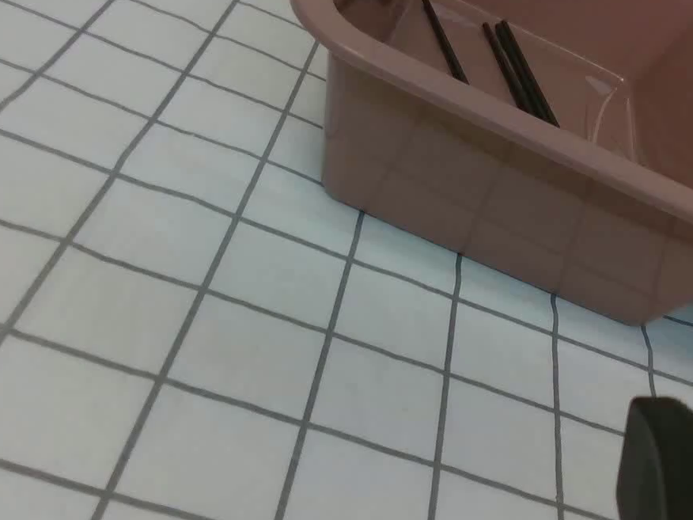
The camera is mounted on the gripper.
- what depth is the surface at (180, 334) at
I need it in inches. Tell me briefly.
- The range from the camera to the surface at (180, 334) is 9.6 inches.
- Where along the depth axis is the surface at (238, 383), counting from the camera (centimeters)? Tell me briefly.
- The camera sees the surface at (238, 383) at a depth of 23.8 centimeters.
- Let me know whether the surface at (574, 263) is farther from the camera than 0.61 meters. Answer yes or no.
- No.
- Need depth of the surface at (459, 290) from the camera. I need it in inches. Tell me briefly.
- The surface at (459, 290) appears at a camera distance of 11.9 inches.
